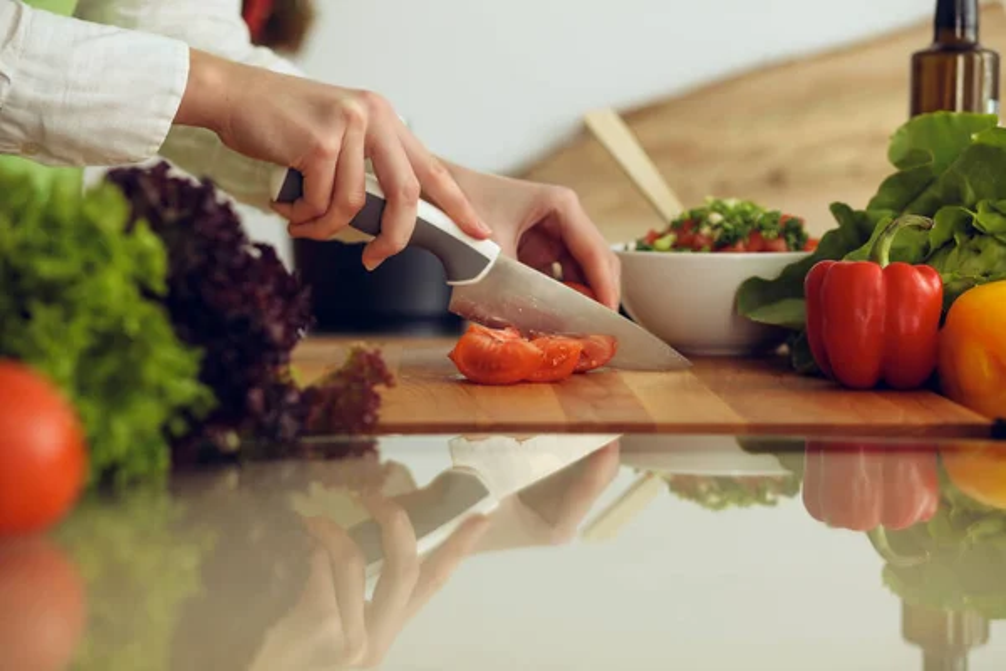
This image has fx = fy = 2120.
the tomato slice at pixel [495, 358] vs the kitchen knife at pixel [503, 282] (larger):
The kitchen knife.
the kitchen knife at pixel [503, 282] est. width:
0.05 m.
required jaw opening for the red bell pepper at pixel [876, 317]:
0.09 m.
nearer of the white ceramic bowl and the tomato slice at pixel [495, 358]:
The tomato slice.
